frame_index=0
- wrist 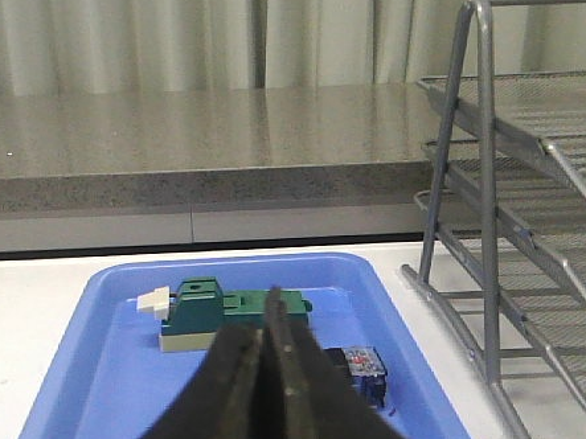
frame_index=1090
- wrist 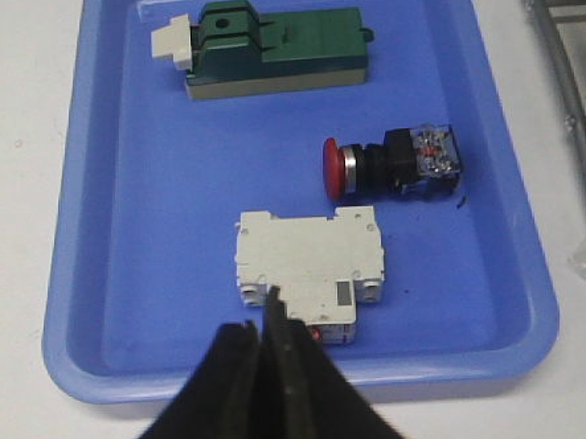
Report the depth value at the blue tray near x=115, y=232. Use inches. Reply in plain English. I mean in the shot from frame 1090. Its depth is about 15.5 inches.
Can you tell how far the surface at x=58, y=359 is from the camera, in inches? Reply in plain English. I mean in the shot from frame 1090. About 13.1 inches.
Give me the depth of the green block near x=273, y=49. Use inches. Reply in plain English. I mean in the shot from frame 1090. 16.7 inches from the camera.
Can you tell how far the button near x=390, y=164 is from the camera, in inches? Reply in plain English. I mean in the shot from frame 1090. Approximately 14.6 inches.
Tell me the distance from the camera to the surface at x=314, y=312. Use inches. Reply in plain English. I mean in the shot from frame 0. Depth: 23.3 inches.
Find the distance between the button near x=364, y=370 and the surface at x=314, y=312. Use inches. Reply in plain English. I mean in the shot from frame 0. Just about 5.7 inches.
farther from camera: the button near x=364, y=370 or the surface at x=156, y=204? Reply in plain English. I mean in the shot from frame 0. Looks like the surface at x=156, y=204.
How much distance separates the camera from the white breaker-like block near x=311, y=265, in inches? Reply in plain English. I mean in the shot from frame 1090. Roughly 13.4 inches.
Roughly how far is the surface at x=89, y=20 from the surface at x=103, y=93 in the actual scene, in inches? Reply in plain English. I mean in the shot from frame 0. About 4.9 inches, straight-line.
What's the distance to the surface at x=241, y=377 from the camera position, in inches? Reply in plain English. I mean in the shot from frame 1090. Roughly 3.8 inches.
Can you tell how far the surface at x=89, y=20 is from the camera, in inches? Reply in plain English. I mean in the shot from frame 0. I'd estimate 42.4 inches.
